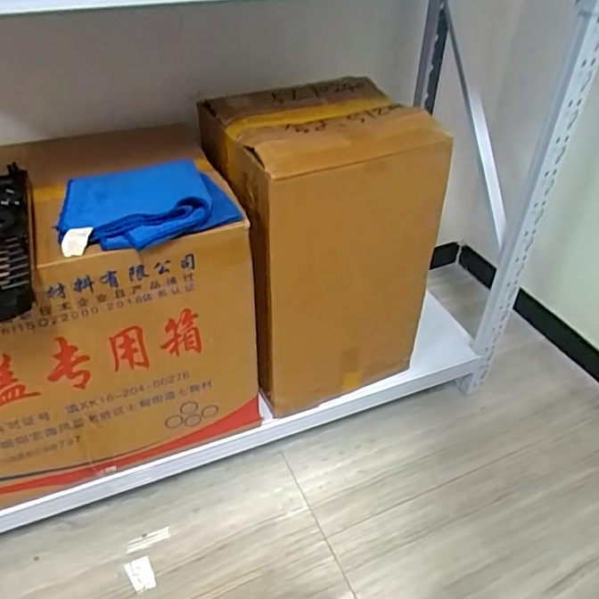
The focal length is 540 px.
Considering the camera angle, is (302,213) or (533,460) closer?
(302,213)

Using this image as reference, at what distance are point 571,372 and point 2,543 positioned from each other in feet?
4.448

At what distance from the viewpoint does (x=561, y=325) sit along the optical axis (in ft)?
4.958

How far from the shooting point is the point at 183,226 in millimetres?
720

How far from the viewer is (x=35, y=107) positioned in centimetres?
92.5

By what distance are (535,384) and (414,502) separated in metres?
0.491

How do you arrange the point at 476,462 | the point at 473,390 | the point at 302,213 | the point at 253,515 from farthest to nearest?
the point at 473,390 → the point at 476,462 → the point at 253,515 → the point at 302,213

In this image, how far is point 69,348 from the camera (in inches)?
30.37

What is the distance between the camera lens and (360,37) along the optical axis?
1032mm

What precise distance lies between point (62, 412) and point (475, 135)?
87.9 cm

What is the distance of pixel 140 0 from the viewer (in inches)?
21.87

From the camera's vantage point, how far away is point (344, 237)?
870 mm

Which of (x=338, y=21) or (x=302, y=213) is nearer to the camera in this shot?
(x=302, y=213)

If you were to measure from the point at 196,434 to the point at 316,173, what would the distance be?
532mm

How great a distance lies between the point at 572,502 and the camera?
1.121 metres

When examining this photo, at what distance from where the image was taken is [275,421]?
1081 mm

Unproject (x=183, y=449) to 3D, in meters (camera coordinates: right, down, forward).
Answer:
(-0.217, 0.280, 1.014)

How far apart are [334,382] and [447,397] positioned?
1.223 ft

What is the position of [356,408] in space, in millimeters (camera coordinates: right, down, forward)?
(122, 232, 1158)

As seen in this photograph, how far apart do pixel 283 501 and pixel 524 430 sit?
0.590 meters

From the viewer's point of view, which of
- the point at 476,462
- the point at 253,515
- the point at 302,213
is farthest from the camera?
the point at 476,462

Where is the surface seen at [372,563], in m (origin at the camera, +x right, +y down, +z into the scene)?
(0.136, 0.494, 1.017)
